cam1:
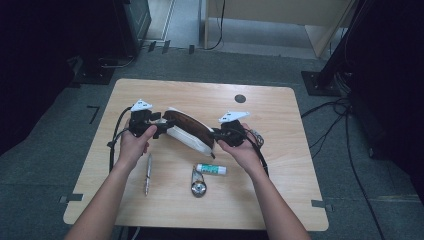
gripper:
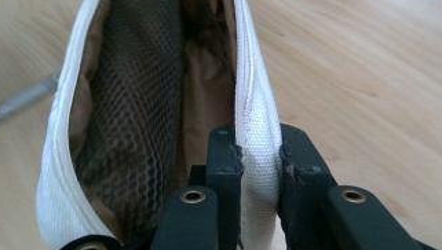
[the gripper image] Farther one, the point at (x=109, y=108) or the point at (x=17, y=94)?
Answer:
The point at (x=17, y=94)
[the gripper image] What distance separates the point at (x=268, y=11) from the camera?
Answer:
29.3 cm
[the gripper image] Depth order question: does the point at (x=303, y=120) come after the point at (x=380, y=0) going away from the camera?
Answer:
No
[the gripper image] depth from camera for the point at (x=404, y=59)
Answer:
23.9 cm
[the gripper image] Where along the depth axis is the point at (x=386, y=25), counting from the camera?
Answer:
26.5 cm
